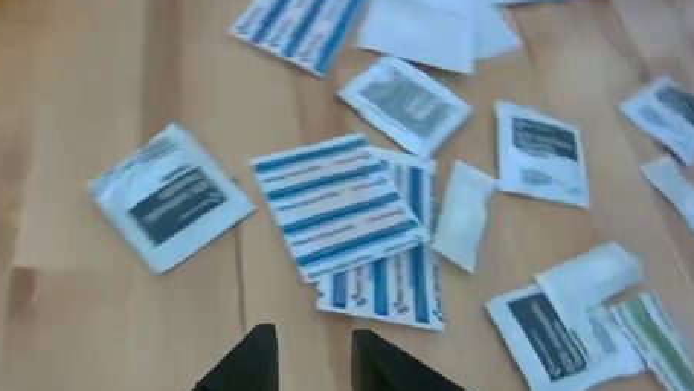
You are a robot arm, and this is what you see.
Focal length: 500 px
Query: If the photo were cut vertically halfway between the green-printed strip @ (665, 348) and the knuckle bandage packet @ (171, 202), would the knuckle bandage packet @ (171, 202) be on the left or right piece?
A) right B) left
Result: B
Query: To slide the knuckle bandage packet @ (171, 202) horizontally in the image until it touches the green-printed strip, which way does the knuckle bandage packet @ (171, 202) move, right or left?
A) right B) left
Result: A
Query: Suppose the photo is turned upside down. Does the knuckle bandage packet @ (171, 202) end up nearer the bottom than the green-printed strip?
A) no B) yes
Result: B
